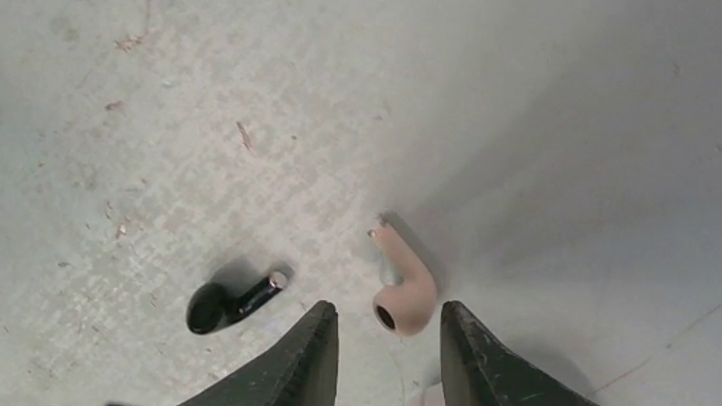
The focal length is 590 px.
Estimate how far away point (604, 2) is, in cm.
11.8
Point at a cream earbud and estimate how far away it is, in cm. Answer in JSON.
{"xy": [402, 302], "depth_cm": 14.9}
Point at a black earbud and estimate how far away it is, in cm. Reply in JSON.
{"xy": [217, 308], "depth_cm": 17.0}
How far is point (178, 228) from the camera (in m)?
0.170
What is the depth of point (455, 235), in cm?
15.1
